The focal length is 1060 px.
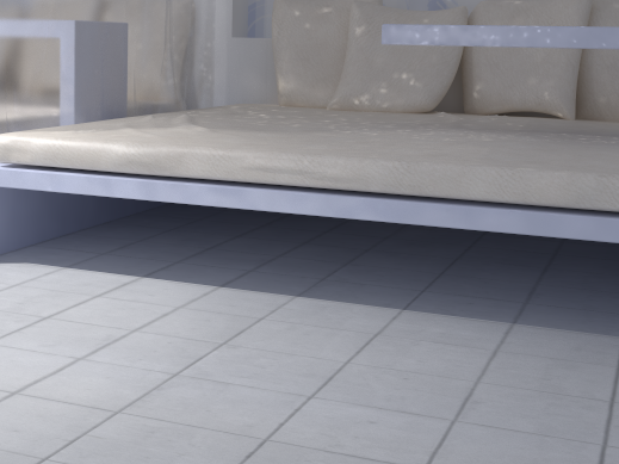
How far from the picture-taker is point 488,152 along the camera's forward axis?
2.88 meters

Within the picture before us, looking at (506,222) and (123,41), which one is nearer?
(506,222)

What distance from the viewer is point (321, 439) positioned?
1.89 metres

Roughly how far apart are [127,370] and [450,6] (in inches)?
119

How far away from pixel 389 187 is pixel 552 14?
1965mm

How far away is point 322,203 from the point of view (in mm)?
2735

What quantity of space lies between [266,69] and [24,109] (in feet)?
5.30

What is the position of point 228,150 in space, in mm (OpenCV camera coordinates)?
(-217, -217, 2819)

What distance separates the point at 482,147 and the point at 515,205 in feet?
1.09

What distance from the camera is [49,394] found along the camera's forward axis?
2032 mm

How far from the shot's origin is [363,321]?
268cm

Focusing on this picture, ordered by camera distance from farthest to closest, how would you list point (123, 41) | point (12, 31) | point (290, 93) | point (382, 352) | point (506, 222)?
point (290, 93), point (123, 41), point (12, 31), point (506, 222), point (382, 352)

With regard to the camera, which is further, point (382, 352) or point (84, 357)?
point (382, 352)

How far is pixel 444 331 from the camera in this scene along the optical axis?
263cm

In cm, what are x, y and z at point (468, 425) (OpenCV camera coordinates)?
(29, 35, 200)

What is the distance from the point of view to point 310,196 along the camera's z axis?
2742mm

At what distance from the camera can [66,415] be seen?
6.31ft

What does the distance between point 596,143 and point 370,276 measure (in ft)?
2.61

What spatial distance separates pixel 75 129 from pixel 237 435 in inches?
64.9

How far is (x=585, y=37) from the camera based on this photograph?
3.25 m

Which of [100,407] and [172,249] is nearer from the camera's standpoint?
[100,407]

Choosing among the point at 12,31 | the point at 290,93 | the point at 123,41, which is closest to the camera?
the point at 12,31

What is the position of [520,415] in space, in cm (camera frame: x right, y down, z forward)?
(39, 34, 207)
